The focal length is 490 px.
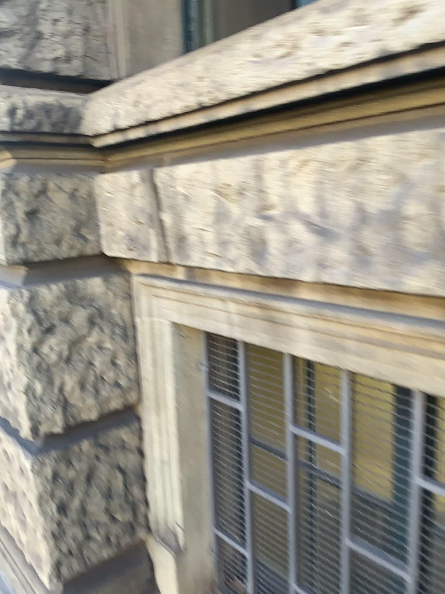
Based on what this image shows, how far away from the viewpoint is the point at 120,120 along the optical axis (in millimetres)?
1279

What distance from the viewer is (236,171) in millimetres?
1039

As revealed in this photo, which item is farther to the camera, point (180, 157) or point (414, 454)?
point (180, 157)

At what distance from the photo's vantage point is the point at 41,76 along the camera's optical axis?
4.53ft

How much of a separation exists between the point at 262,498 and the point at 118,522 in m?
0.58

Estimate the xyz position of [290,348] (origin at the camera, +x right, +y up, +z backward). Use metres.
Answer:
(0.15, -0.13, -1.10)

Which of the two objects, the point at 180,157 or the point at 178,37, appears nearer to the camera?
the point at 180,157

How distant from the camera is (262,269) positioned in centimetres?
101

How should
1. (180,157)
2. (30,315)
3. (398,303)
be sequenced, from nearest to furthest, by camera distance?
1. (398,303)
2. (180,157)
3. (30,315)

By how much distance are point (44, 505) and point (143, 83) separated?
125 centimetres

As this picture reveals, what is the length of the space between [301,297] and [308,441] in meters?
0.49

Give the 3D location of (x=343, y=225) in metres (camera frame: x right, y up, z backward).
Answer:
(0.21, 0.11, -0.86)

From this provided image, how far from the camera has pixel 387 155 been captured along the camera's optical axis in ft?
2.54

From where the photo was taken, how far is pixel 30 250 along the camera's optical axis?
1390 mm

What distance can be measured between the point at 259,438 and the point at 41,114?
109 cm

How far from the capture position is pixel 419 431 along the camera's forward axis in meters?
1.04

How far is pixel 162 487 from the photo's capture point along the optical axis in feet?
5.36

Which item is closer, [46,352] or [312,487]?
[312,487]

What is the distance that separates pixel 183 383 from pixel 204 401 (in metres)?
0.10

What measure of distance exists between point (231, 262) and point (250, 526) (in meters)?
0.90

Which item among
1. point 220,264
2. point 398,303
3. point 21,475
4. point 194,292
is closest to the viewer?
point 398,303

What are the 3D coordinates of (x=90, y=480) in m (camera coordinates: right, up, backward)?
(-0.43, -0.62, -1.62)

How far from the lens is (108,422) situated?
1644 millimetres
